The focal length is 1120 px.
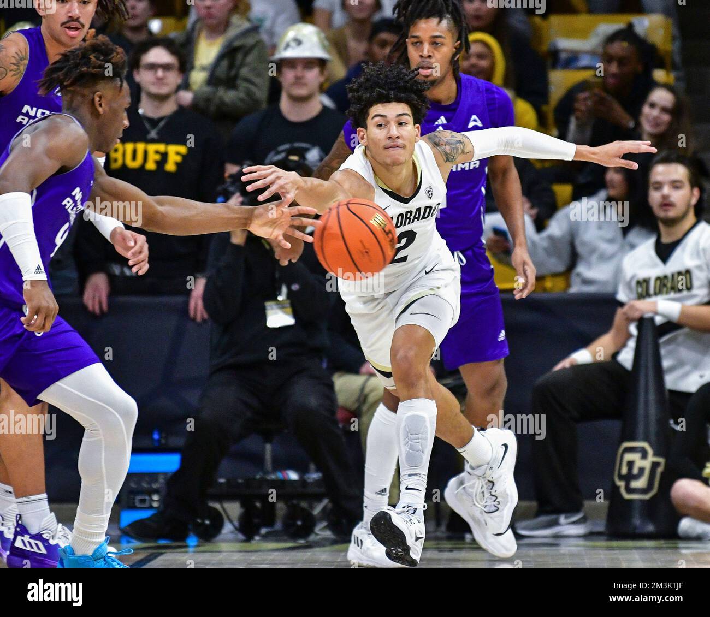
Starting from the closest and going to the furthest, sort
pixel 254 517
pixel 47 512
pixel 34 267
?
pixel 34 267 < pixel 47 512 < pixel 254 517

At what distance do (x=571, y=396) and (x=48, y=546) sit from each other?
322 centimetres

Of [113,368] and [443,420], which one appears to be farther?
[113,368]

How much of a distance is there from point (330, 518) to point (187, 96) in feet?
11.4

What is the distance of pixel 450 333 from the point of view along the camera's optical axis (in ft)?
18.7

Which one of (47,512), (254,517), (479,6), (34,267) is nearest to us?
(34,267)

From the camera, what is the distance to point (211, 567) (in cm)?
461

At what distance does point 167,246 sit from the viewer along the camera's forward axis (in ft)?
24.3

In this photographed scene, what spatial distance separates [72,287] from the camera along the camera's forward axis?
7.42 metres

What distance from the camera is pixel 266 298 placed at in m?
6.65

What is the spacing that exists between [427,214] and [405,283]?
13.0 inches

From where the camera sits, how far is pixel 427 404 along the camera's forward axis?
15.5ft

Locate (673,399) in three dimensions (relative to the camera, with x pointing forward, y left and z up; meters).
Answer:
(6.71, -1.91, -0.55)

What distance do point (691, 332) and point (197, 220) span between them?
3.30m

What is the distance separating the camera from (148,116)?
7.55m

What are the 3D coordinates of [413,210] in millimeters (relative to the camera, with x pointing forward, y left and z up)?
(4844, -254, 424)

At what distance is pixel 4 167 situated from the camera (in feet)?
14.4

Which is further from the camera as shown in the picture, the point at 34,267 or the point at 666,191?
the point at 666,191

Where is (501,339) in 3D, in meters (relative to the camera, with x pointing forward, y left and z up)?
(5.70, -0.74, -0.16)

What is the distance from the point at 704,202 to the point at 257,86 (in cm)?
326

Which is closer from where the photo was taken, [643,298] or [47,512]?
[47,512]

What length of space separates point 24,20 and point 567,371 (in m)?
5.41
